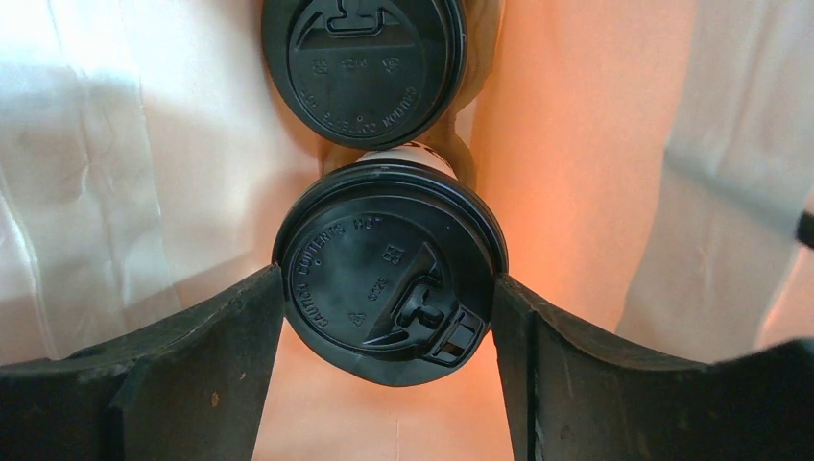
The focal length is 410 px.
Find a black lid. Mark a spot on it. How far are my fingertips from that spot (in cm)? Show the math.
Where the fingertips would meet: at (386, 278), depth: about 14.9 cm
Black lid: at (366, 55), depth: about 16.1 cm
Forward = object depth - fingertip depth = 16.1 - 14.9 = 1.2 cm
Right of the fingertips: about -0.8 cm
Down from the fingertips: about -8.6 cm
Total distance = sqrt(forward^2 + right^2 + down^2) = sqrt(1.2^2 + (-0.8)^2 + (-8.6)^2) = 8.7 cm
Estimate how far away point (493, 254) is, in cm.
14.2
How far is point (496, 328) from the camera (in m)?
0.13
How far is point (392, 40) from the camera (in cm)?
15.8
